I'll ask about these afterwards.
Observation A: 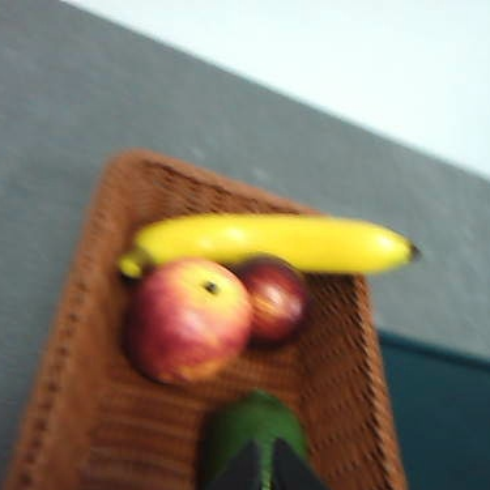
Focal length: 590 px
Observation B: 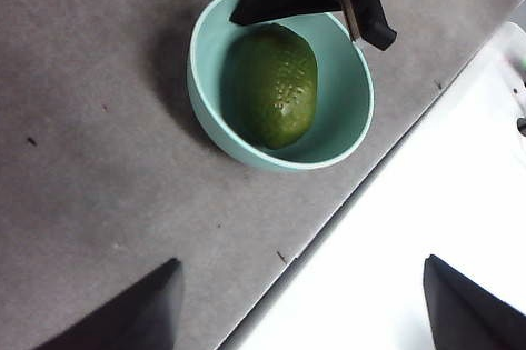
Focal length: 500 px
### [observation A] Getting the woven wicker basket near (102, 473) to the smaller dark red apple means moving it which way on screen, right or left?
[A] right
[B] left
A

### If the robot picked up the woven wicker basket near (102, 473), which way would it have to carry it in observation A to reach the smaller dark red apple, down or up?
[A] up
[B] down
A

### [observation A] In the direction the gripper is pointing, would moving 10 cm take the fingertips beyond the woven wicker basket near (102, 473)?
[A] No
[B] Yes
A

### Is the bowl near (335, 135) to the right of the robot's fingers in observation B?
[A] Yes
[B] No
A

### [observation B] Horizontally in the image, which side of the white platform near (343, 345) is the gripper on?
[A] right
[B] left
B

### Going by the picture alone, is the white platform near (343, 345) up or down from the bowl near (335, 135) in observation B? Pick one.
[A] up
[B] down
B

